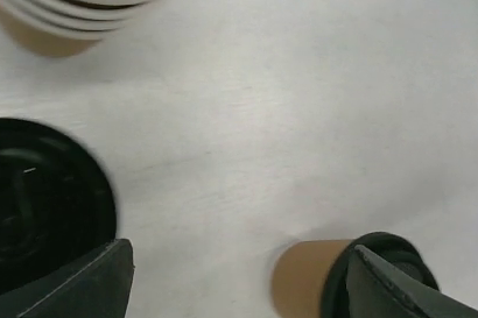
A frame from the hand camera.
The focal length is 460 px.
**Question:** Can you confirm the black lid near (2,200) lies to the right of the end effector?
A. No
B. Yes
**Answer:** A

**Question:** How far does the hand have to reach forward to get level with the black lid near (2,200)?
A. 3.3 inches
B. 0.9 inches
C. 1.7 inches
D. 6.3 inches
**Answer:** C

